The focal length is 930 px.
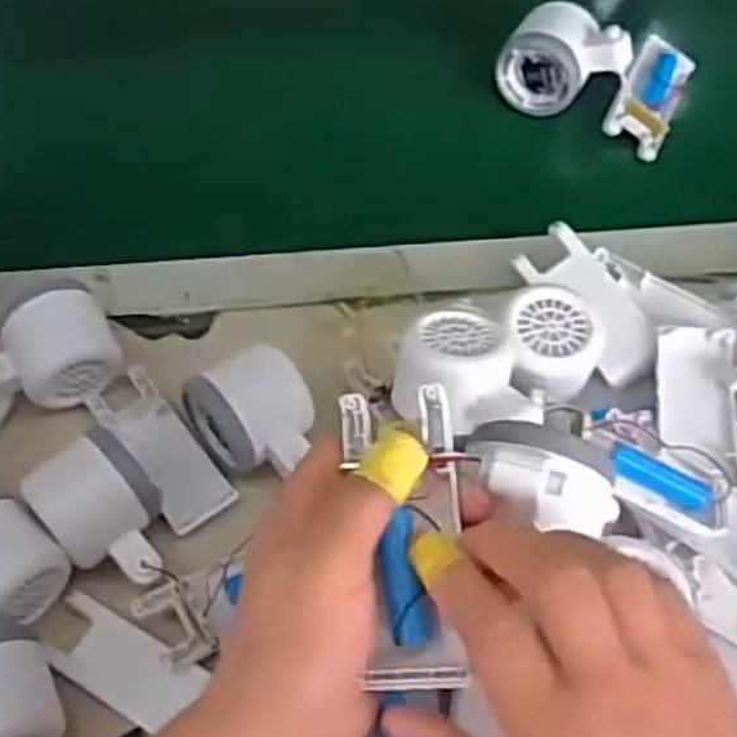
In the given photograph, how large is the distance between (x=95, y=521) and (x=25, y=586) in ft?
0.157

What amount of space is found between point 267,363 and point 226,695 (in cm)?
22.8

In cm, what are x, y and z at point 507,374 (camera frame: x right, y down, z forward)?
(6.9, 0.4, 48.1)

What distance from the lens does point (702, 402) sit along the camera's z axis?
1.704ft

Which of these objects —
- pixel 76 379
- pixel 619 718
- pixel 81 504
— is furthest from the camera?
pixel 76 379

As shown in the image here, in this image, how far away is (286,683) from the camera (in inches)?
11.38

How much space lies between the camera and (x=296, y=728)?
0.945ft

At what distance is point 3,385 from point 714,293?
1.366ft

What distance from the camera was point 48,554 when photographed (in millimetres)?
436

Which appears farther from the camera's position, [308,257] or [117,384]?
[308,257]

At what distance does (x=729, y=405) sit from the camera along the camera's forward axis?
51.7 cm

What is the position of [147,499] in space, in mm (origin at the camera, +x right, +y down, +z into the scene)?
(-113, 67, 458)

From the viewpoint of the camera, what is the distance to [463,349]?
18.73 inches

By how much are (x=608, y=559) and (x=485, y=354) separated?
0.642 feet

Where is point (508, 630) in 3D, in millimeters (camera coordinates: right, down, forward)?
(43, 82, 290)

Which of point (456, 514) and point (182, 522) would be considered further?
point (182, 522)

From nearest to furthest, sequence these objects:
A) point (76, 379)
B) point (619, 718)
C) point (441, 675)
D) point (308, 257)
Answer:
point (619, 718) < point (441, 675) < point (76, 379) < point (308, 257)

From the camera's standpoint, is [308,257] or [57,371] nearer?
[57,371]

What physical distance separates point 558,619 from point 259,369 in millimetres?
250

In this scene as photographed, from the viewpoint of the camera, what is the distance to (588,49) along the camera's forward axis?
0.637 meters

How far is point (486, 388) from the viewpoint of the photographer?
1.566 ft

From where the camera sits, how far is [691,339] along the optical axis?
1.742 ft

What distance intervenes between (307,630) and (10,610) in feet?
0.663
